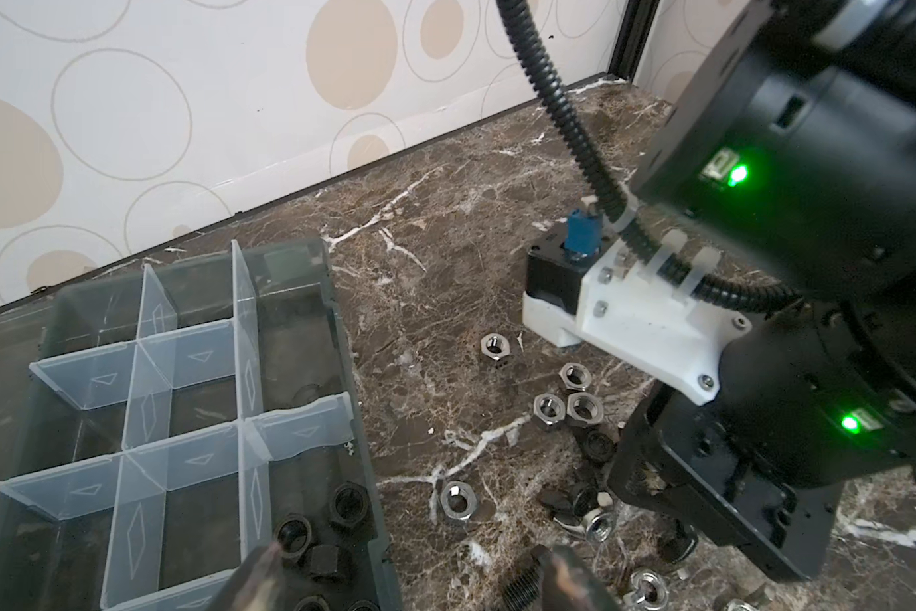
Relative to where the hand is now, is the silver nut at pixel (582, 403) left or right? Tell me briefly. Compared with the jaws, the silver nut at pixel (582, 403) is off to the right.
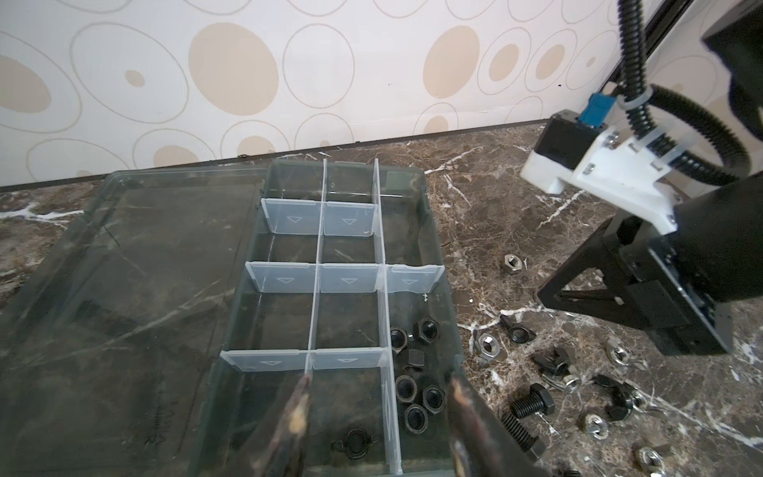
Relative to where the hand is now, is the black nut at pixel (427, 326) left or right? Tell me briefly. Compared with the jaws, the black nut at pixel (427, 326) is off to the right.
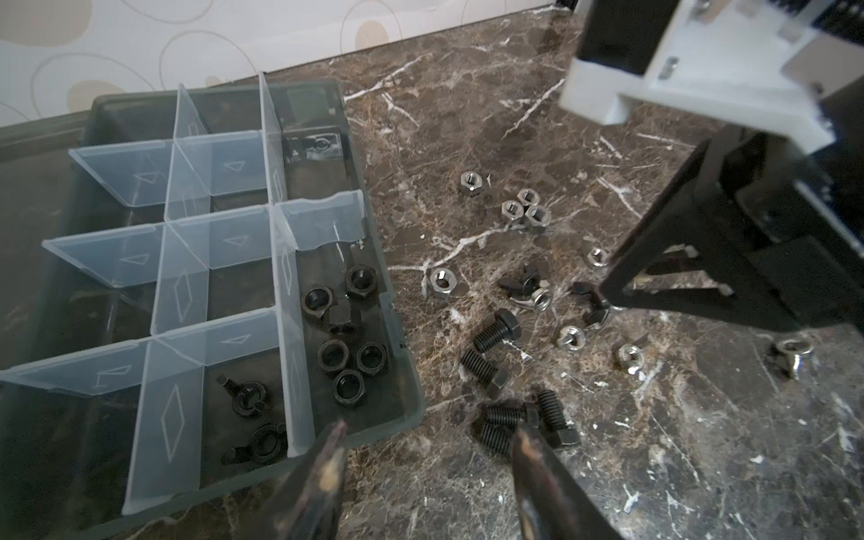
Relative to where the hand is now, is the black nut at pixel (349, 389) left or right? Tell me briefly. Compared with the jaws, the black nut at pixel (349, 389) is off to the left.
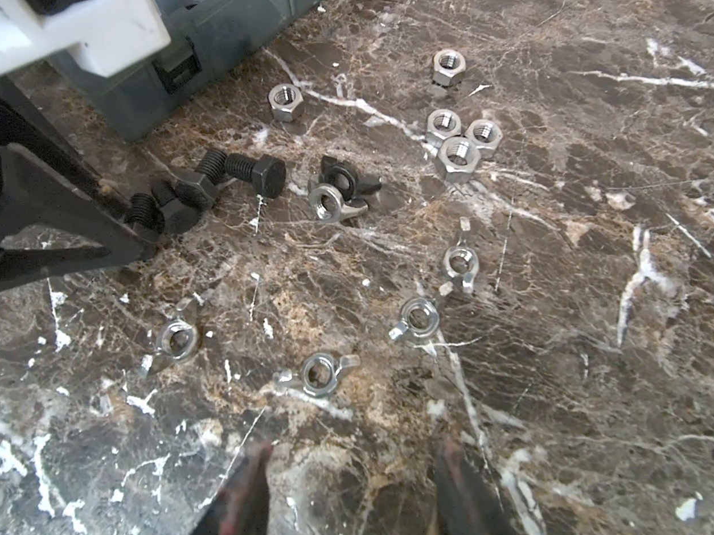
Relative to where the hand is now, is the stray nut at pixel (456, 156) left or right? Tell me briefly. Compared with the jaws, the stray nut at pixel (456, 156) is off to the right.
